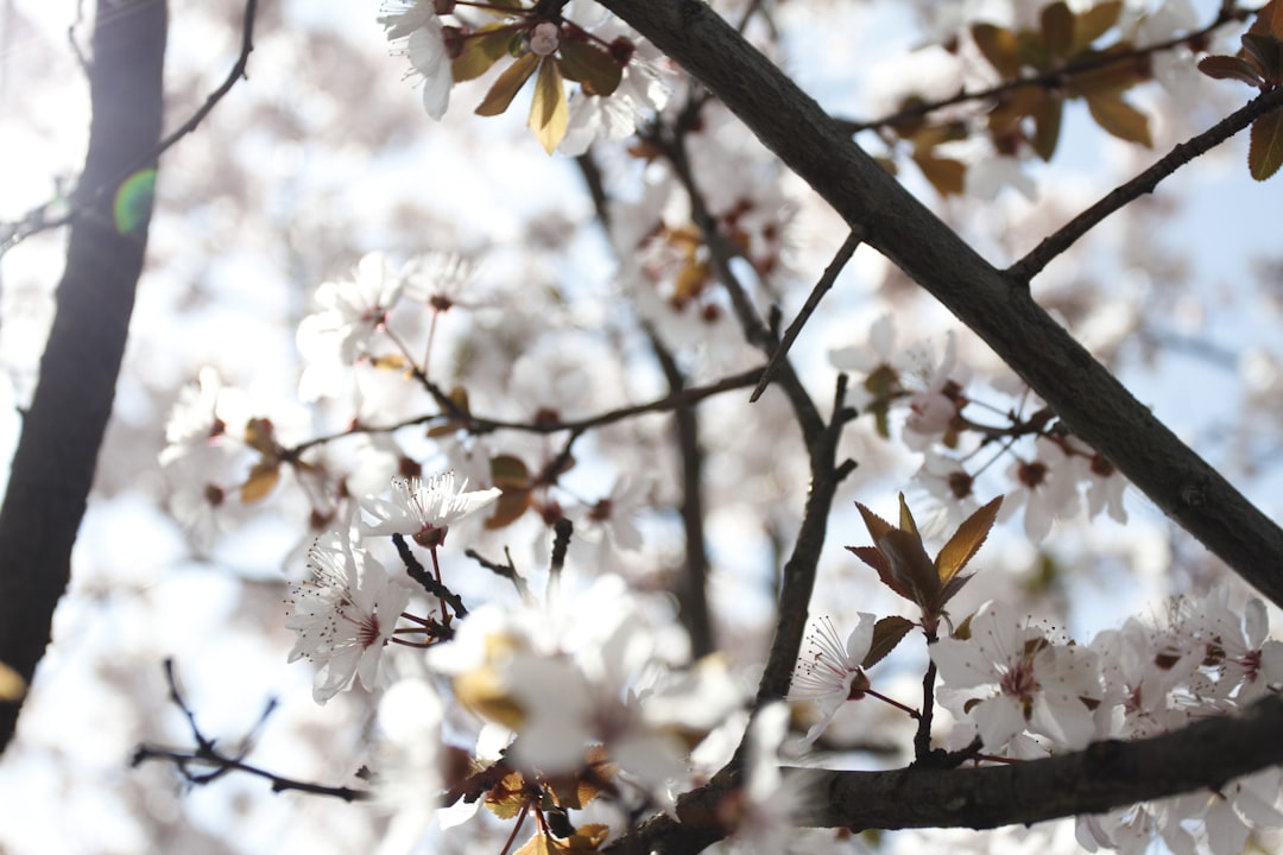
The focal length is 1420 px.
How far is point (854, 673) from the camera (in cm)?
26.3
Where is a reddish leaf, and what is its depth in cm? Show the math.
Position in the image: (966, 542)
Edges: (940, 578), (1000, 496)
Size in pixels = sqrt((1000 - 940)**2 + (578 - 496)**2) = 102 px
Real size ~ 1.8 cm
Depth = focal length * real size / size in pixels = 1420 * 1.8 / 102 = 25.1 cm
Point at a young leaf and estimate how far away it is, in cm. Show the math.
Position in the image: (549, 108)
Edges: (549, 59), (549, 152)
Size in pixels = 152 - 59 = 93 px
Real size ~ 1.9 cm
Depth = focal length * real size / size in pixels = 1420 * 1.9 / 93 = 29.0 cm
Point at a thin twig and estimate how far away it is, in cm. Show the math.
Position in the image: (535, 425)
Edges: (282, 453), (758, 375)
Size in pixels = sqrt((758 - 282)**2 + (453 - 375)**2) = 482 px
Real size ~ 11.7 cm
Depth = focal length * real size / size in pixels = 1420 * 11.7 / 482 = 34.5 cm
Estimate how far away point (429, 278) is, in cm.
37.3
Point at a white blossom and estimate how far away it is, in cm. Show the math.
Position in the image: (1021, 681)
Edges: (940, 640), (1093, 722)
Size in pixels = sqrt((1093 - 940)**2 + (722 - 640)**2) = 174 px
Real size ~ 3.0 cm
Depth = focal length * real size / size in pixels = 1420 * 3.0 / 174 = 24.5 cm
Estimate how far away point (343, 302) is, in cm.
35.0
